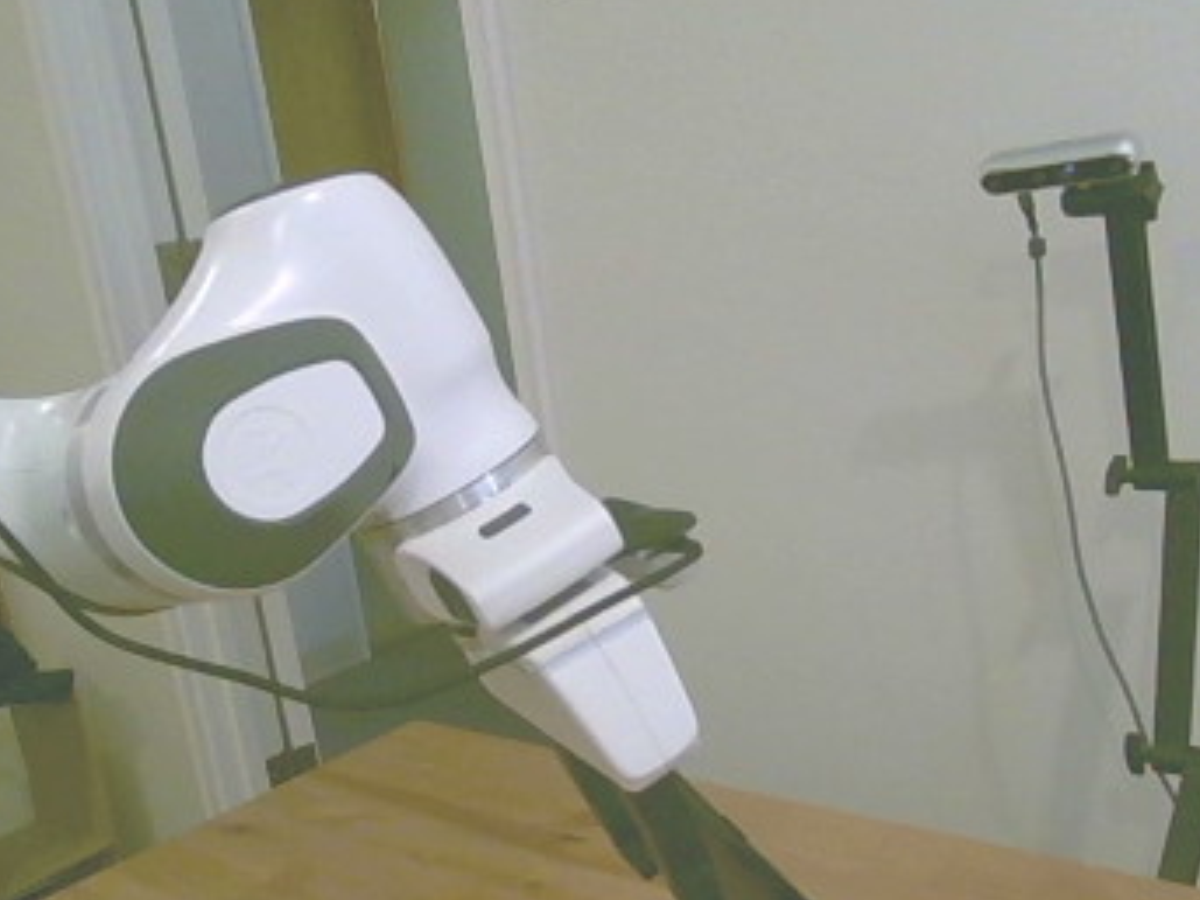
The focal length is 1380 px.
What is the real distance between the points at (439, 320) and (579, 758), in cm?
22.9
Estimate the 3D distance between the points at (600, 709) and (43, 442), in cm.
24.4
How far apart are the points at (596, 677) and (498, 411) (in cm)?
11.9
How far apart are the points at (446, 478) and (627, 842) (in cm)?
22.6
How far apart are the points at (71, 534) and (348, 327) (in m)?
0.132
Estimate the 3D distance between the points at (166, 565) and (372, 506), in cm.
7.6
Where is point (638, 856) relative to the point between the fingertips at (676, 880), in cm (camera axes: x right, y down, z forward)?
-1.8, -0.5, 3.1
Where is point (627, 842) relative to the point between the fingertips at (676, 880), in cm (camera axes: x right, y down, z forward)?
-2.3, -1.3, 2.8
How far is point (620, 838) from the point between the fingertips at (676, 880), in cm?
4.0
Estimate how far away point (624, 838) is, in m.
0.673
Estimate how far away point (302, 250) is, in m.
0.511
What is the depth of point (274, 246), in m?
0.509
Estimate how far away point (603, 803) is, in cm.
66.6
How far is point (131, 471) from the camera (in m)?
0.465
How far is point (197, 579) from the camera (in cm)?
48.1
